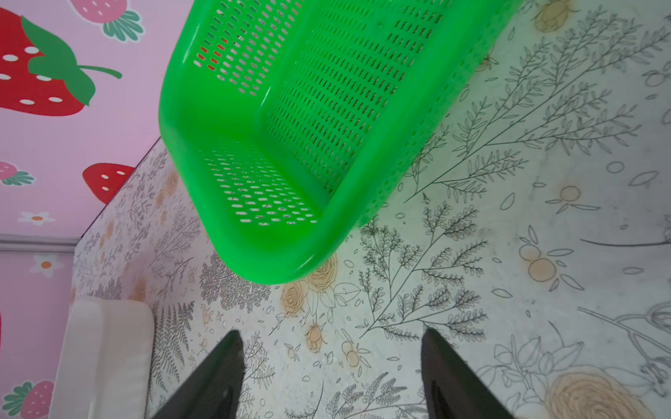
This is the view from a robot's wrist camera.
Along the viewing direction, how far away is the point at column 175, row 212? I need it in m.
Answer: 0.419
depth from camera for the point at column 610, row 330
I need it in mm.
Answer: 139
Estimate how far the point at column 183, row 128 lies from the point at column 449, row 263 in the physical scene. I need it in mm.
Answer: 249
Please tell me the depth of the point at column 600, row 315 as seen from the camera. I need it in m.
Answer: 0.142
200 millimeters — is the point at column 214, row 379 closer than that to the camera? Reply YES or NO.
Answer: YES
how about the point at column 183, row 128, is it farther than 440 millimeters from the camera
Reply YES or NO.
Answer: NO
